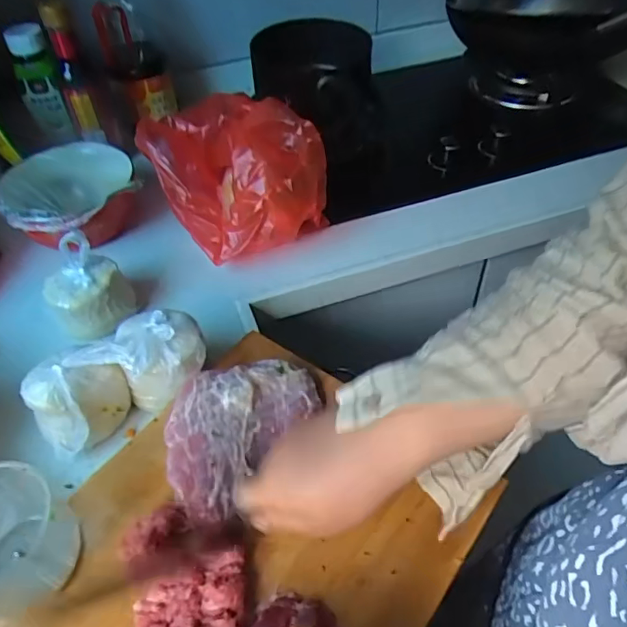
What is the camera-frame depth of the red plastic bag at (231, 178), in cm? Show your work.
Edges: (165, 196), (323, 143)
Actual size across the line of sight: about 22.3 cm
Size in pixels = sqrt((323 - 165)^2 + (196 - 143)^2) = 167 px
Focal length: about 530 px
Depth = focal length * actual size / size in pixels = 530 * 22.3 / 167 = 70.8 cm
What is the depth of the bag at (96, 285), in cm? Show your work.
Edges: (62, 236), (131, 315)
Actual size across the line of sight: about 11.6 cm
Size in pixels = sqrt((131 - 62)^2 + (315 - 236)^2) = 105 px
Depth = focal length * actual size / size in pixels = 530 * 11.6 / 105 = 58.6 cm
